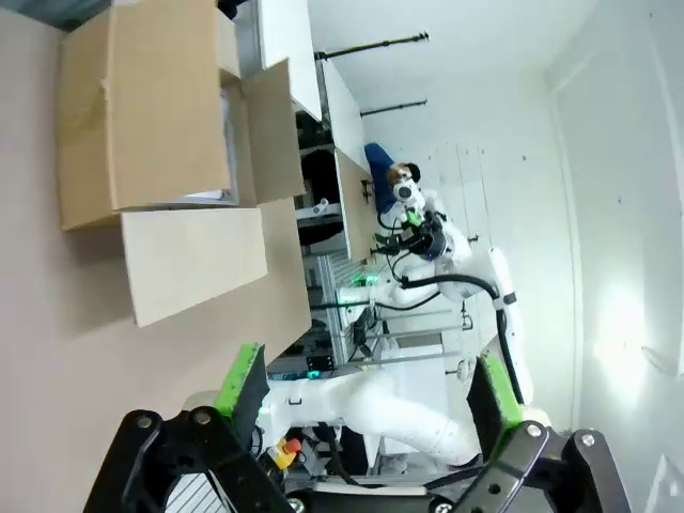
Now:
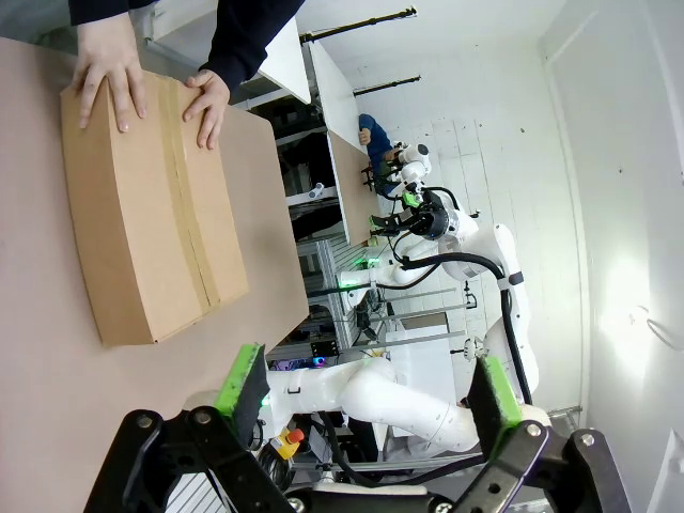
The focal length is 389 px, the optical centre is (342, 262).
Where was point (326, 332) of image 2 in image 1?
[321, 348]
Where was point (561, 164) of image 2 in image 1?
[561, 192]
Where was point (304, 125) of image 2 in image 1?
[310, 142]
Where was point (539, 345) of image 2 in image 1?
[531, 371]
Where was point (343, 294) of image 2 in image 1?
[341, 310]
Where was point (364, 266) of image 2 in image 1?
[363, 284]
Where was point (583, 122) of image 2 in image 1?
[584, 151]
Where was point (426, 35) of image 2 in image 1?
[435, 59]
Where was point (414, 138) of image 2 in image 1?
[417, 161]
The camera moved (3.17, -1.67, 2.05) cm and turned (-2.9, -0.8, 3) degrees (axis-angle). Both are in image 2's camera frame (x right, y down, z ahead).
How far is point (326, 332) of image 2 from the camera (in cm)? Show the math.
In image 1: (321, 348)
Lens distortion: small
Corrected for the turn = (321, 348) rotated by (2.9, 0.8, -3) degrees = (331, 328)
Shift in x = 331 - 326 = 5 px, too small to triangulate
Depth ≈ 240.5 cm
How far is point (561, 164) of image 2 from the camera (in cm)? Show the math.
In image 1: (561, 192)
Lens distortion: too large to triangulate
Depth ≈ 301.0 cm
